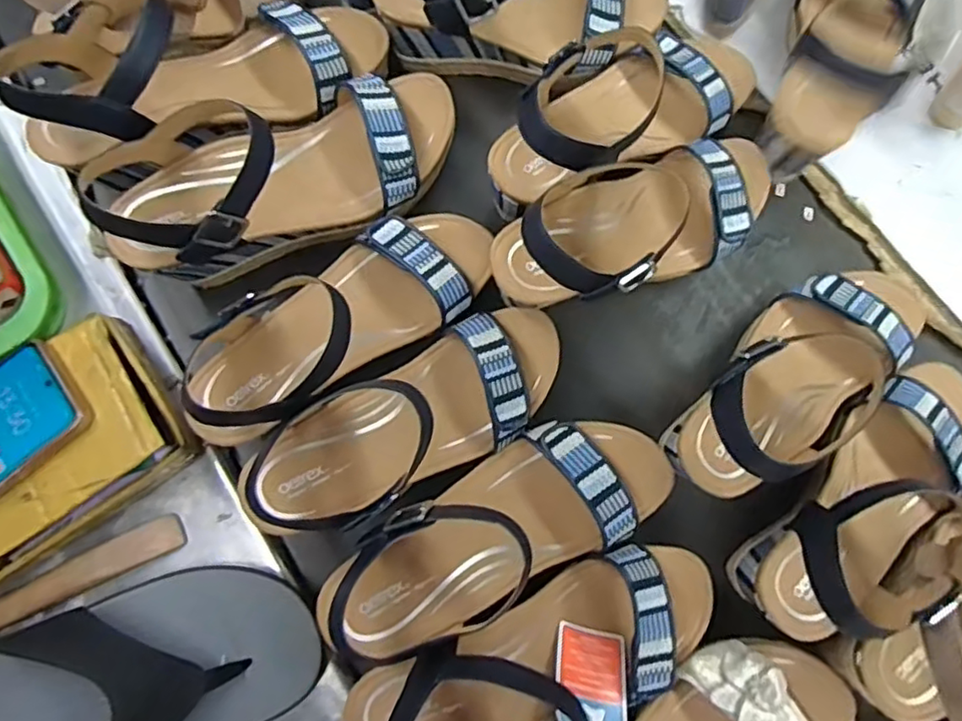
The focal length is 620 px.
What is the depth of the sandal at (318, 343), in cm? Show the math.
Opposite edges: (184, 408), (489, 231)
Real size ~ 24.1 cm
Size in the image = sqrt((489 - 184)**2 + (408 - 231)**2) = 353 px
Distance from the camera = focal length * real size / size in the image = 620 * 24.1 / 353 = 42.3 cm
